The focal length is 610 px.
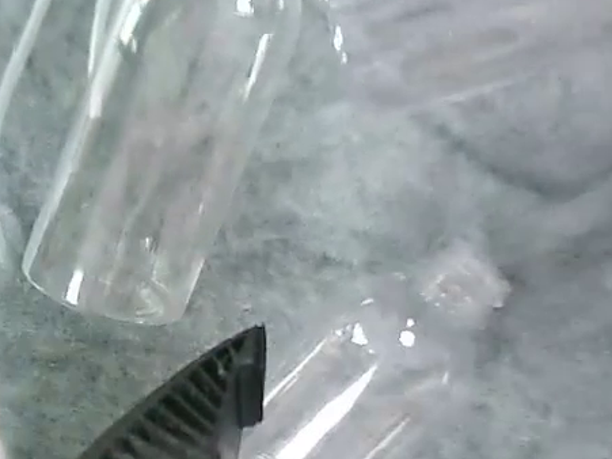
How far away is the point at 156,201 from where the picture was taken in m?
0.186

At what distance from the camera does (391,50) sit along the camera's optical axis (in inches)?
6.59

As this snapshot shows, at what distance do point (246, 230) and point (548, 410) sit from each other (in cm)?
10.0

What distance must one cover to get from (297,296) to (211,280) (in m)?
0.027

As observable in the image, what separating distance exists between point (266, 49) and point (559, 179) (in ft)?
0.287

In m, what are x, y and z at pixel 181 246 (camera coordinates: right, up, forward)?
(-0.038, -0.005, 0.186)

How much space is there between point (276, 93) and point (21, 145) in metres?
0.082

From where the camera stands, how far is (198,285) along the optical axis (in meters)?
0.186

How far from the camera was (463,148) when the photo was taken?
6.47 inches

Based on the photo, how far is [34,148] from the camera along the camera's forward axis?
19.2 centimetres

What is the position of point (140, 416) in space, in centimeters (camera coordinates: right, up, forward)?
(-2.8, -3.1, 10.3)

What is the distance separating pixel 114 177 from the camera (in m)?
0.188

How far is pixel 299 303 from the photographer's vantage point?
180 millimetres

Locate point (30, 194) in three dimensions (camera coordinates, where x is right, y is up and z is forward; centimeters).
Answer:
(-8.5, 1.1, 19.5)

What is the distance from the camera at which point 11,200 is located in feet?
0.645

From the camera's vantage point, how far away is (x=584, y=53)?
155 mm

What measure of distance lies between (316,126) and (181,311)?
0.229 feet

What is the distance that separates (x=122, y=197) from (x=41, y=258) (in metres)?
0.035
